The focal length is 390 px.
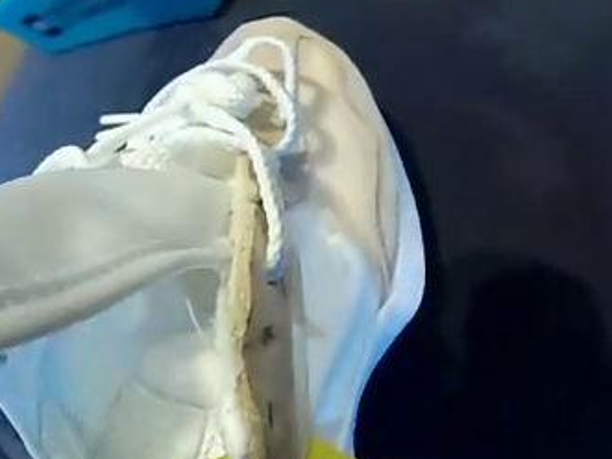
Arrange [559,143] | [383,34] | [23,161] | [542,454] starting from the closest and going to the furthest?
1. [542,454]
2. [559,143]
3. [383,34]
4. [23,161]

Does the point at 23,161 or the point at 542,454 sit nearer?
the point at 542,454

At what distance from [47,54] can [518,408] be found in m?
0.728

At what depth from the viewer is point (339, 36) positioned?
0.248 m

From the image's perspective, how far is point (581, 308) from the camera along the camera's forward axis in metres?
0.156

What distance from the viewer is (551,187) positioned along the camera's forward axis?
0.571ft

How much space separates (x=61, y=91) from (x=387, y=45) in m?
0.418

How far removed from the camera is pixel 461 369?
17.6cm

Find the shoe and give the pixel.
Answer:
(187, 298)

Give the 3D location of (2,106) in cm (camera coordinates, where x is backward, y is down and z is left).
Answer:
(-55.2, -26.3, 56.4)

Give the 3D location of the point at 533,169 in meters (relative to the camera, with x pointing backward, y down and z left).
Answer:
(-0.180, -0.036, -0.119)

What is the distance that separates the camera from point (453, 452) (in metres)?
0.166

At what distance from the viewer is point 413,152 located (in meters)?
0.210

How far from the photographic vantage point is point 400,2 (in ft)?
0.767

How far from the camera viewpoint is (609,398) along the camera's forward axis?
138mm

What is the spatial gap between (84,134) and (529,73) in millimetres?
404

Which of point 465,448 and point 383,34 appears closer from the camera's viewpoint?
point 465,448

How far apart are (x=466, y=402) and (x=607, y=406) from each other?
0.079 m
